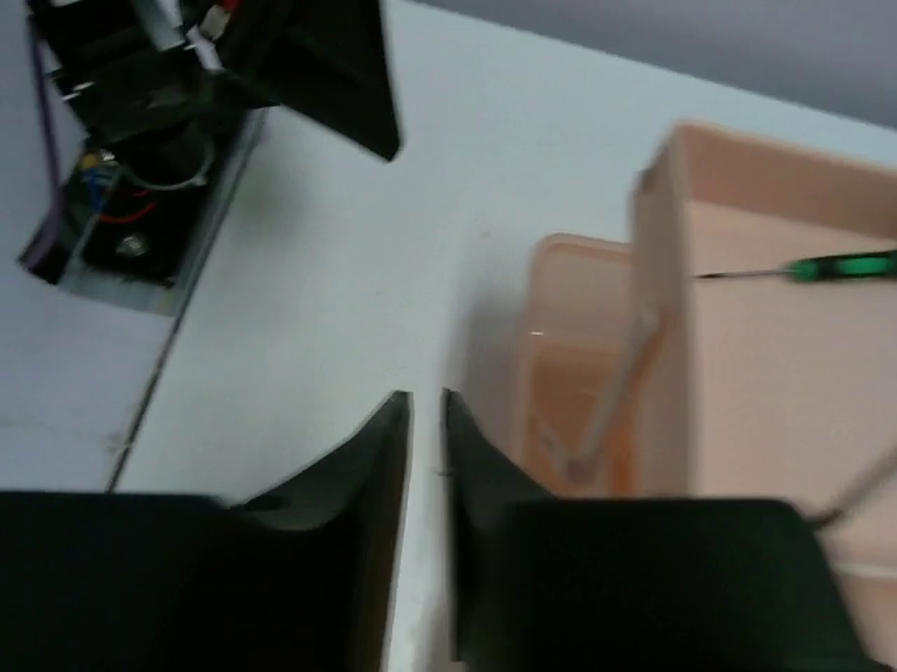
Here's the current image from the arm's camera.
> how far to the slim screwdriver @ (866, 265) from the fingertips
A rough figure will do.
~22 cm
